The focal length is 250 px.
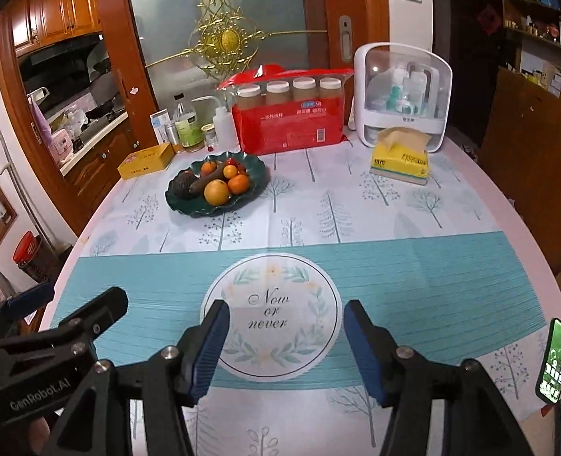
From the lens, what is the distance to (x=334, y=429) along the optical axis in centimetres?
20.0

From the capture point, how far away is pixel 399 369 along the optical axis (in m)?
0.065

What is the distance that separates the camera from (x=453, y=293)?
29.5 centimetres

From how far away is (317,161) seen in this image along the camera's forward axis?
57.9cm

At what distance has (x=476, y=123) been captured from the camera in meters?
1.561

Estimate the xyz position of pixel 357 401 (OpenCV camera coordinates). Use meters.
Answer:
(0.089, 0.201, 0.221)

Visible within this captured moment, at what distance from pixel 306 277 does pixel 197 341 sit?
28.7 cm

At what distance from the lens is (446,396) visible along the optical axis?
0.176 feet

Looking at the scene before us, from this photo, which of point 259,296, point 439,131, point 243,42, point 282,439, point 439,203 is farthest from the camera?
point 243,42

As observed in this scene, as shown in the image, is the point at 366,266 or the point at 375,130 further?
the point at 375,130

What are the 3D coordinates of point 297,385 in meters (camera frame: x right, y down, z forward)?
(0.019, 0.186, 0.246)

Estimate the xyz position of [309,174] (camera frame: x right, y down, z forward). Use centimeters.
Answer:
(6.6, -12.1, 54.2)

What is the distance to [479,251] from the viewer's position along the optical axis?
0.336m

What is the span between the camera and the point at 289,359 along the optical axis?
10.65 inches

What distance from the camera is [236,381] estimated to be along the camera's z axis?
256 mm

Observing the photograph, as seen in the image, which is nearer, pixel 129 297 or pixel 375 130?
pixel 129 297

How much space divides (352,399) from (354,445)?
0.060 meters

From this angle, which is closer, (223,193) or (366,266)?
(366,266)

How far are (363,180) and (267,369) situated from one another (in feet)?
1.378

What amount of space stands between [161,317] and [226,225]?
0.680 ft

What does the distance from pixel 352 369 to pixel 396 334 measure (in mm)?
77

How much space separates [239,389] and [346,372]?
13.3 centimetres

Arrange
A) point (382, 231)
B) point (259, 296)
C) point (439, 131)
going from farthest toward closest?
point (439, 131) → point (382, 231) → point (259, 296)
